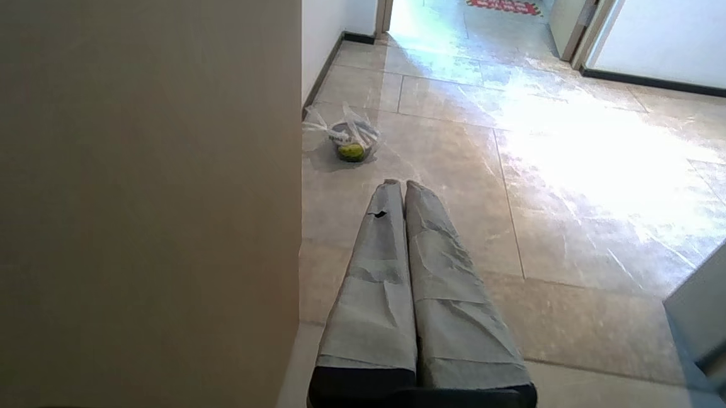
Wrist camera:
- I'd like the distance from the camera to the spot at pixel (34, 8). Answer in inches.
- 6 inches
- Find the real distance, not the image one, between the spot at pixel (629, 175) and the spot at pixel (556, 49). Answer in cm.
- 137 centimetres
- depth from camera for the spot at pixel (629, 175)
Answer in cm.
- 153 centimetres
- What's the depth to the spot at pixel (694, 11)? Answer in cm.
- 202 centimetres
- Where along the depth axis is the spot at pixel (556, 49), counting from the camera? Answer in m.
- 2.57 metres
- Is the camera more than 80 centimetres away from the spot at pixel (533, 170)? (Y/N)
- Y
